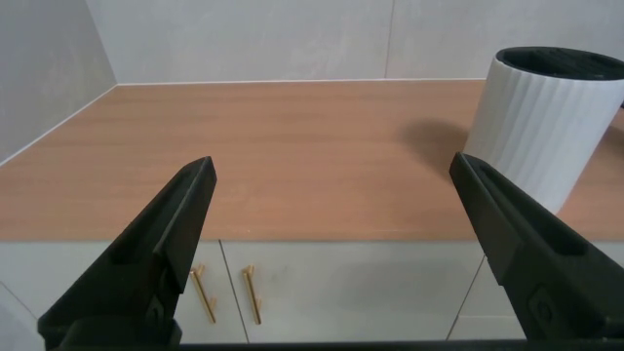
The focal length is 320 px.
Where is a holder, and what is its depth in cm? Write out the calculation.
Position in the image: (541, 116)
Edges: (486, 78), (598, 142)
Size in pixels = sqrt((598 - 486)^2 + (142 - 78)^2) = 129 px
Actual size ≈ 13.7 cm
Depth = focal length * actual size / size in pixels = 320 * 13.7 / 129 = 34.0 cm
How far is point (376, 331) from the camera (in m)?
0.576
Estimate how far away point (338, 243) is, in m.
0.415
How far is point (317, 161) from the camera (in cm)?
51.5
